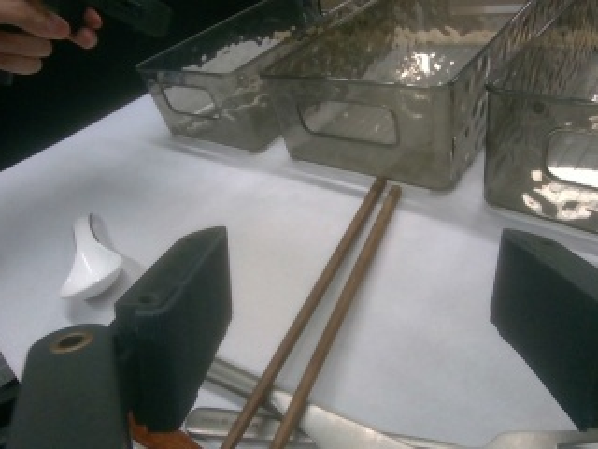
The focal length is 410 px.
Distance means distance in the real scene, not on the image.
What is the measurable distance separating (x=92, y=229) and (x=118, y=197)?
54 mm

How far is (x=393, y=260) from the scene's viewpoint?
23.9 cm

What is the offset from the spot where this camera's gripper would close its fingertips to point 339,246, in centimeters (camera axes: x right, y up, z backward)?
(0.9, -0.7, -13.6)

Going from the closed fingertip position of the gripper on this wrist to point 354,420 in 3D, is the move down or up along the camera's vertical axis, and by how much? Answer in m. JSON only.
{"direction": "down", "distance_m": 0.079}

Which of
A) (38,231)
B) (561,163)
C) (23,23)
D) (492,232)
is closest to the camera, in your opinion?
(561,163)

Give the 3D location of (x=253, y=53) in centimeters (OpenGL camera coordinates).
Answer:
(-5.8, 22.1, -52.8)

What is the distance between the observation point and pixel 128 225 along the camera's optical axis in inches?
13.61

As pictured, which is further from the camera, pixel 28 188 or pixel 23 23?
pixel 28 188

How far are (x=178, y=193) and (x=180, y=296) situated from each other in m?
0.306

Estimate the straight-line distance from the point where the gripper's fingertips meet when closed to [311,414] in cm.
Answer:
10.4

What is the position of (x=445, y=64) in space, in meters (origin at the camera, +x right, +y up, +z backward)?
(0.154, 0.168, -0.416)

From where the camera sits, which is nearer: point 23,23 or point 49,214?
point 23,23

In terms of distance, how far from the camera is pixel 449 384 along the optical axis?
0.577 feet

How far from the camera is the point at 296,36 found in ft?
1.229

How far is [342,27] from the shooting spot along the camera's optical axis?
37.2cm

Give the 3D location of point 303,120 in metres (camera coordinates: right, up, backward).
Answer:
(0.004, 0.080, -0.312)

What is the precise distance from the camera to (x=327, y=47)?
0.365 m

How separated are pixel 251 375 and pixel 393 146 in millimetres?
168

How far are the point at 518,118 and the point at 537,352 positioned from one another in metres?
0.154

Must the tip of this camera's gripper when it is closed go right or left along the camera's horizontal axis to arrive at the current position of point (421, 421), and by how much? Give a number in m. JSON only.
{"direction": "right", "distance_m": 0.036}

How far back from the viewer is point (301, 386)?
7.30 inches

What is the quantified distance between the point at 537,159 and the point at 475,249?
0.058 metres

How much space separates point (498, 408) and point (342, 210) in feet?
0.522

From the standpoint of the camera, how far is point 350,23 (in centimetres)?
38.1

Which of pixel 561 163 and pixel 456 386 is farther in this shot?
pixel 561 163

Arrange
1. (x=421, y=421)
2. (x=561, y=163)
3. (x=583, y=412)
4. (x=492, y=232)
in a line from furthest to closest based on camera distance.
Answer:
(x=492, y=232)
(x=561, y=163)
(x=421, y=421)
(x=583, y=412)

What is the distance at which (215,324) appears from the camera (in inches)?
3.49
